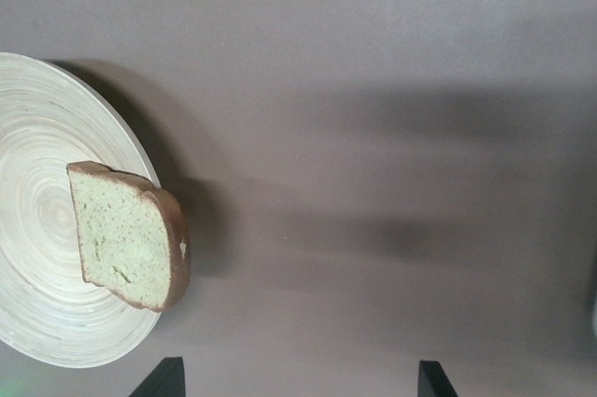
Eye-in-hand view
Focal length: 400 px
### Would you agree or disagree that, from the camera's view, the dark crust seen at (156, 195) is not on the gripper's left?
disagree

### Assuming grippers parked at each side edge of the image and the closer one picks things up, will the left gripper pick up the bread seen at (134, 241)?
yes

